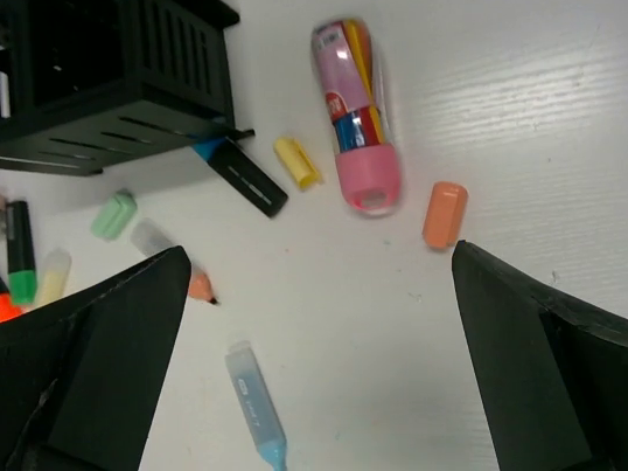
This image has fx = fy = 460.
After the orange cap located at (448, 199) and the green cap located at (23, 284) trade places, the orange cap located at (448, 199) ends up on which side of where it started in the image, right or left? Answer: Left
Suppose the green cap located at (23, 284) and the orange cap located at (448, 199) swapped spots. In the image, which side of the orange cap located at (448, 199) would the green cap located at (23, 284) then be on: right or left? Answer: Right
